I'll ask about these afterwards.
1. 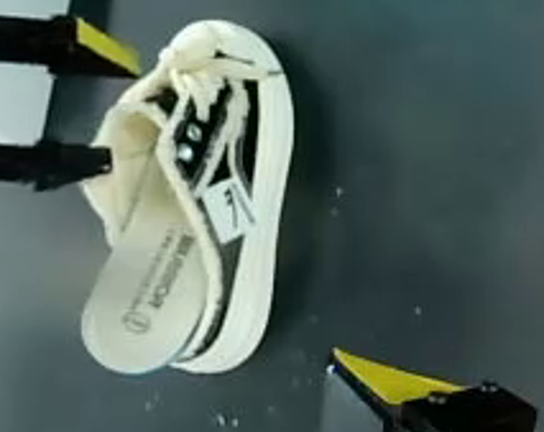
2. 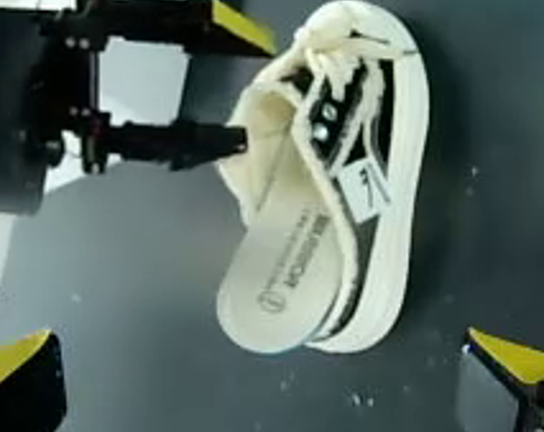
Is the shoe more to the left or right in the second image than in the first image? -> right
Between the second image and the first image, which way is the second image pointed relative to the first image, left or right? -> left
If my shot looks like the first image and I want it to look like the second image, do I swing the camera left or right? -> left
